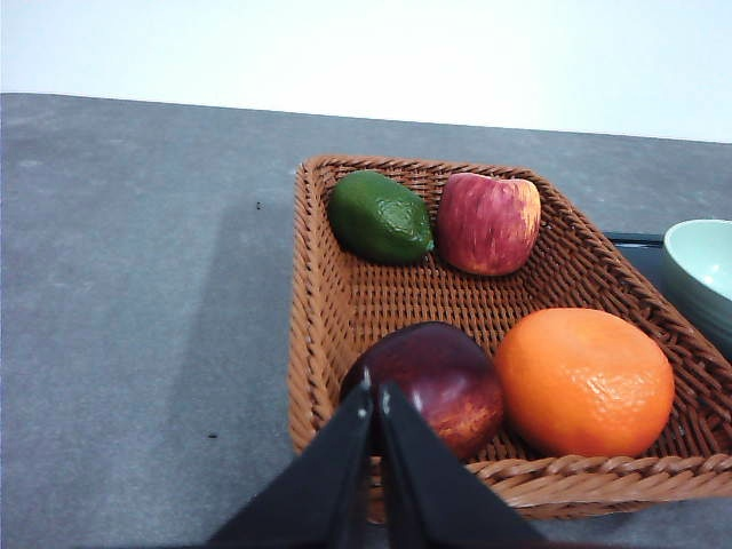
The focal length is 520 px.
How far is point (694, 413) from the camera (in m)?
0.23
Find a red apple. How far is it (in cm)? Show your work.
Position in the image: (488, 216)
Endpoints: (437, 219), (538, 231)
Size in pixels = sqrt((538 - 437)**2 + (231 - 219)**2) = 102 px
Actual size ~ 6.8 cm
Depth = focal length * actual size / size in pixels = 520 * 6.8 / 102 = 34.7 cm
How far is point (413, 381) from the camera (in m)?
0.20
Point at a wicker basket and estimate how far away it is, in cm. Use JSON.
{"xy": [621, 483], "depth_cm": 17.4}
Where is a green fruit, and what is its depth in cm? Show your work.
Position in the image: (380, 220)
Endpoints: (333, 193), (431, 249)
Size in pixels = sqrt((431 - 333)**2 + (249 - 193)**2) = 113 px
Actual size ~ 8.0 cm
Depth = focal length * actual size / size in pixels = 520 * 8.0 / 113 = 36.8 cm
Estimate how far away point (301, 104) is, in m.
0.68
